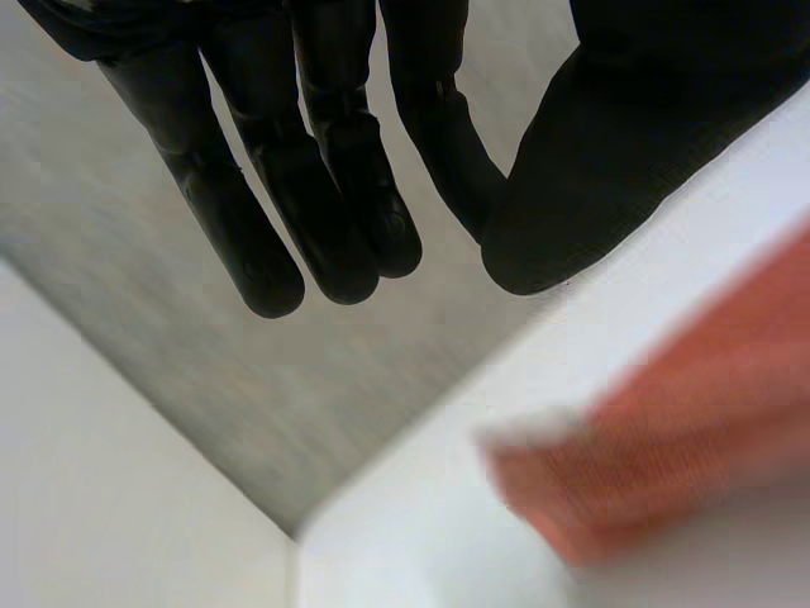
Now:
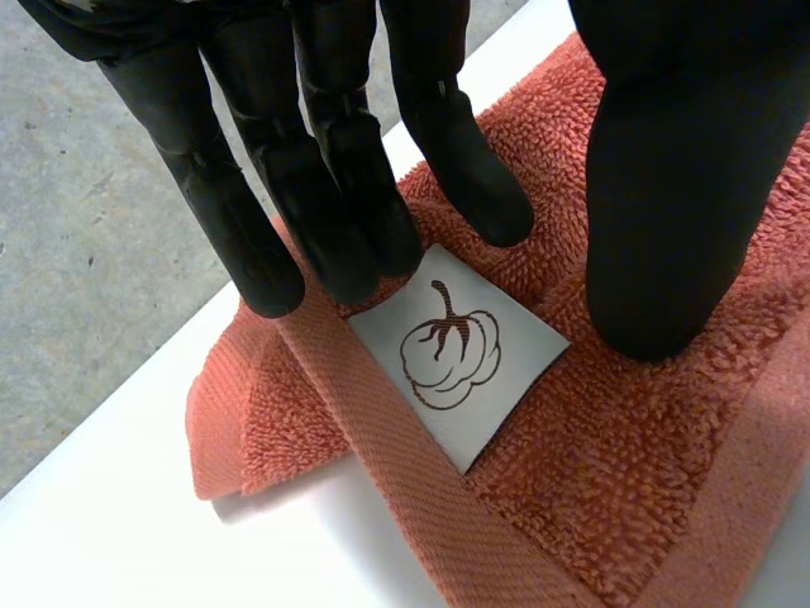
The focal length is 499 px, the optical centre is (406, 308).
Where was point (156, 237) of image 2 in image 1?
[483, 305]
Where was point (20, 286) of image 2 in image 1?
[407, 334]
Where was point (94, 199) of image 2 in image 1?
[452, 280]
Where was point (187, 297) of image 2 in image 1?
[498, 346]
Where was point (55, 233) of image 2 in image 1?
[428, 301]
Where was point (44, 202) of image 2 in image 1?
[426, 282]
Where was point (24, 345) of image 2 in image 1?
[404, 370]
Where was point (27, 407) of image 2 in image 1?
[400, 408]
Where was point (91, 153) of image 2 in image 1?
[455, 250]
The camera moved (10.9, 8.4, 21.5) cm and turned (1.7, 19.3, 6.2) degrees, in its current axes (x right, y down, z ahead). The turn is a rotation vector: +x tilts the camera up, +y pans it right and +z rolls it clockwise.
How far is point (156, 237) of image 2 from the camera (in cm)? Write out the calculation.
Same point in image 1: (483, 305)
Lens distortion: small
Without the rotation = (483, 305) rotated by (-1.7, -19.3, -6.2) degrees = (314, 321)
Disparity in x = 314 - 156 = 158 px
Pixels from centre = 314 - 406 = -92 px
Depth = (focal length · move right - pixels from centre · move ahead) / disparity = (499 · 10.9 - (-92) · 21.5) / 158 = (5439.1 - (-1978)) / 158 = 7417.1 / 158 = 46.9 cm
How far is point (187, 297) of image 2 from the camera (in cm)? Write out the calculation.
Same point in image 1: (498, 346)
Lens distortion: small
Without the rotation = (498, 346) rotated by (-1.7, -19.3, -6.2) degrees = (333, 360)
Disparity in x = 333 - 187 = 146 px
Pixels from centre = 333 - 406 = -73 px
Depth = (focal length · move right - pixels from centre · move ahead) / disparity = (499 · 10.9 - (-73) · 21.5) / 146 = (5439.1 - (-1569.5)) / 146 = 7008.6 / 146 = 48.0 cm
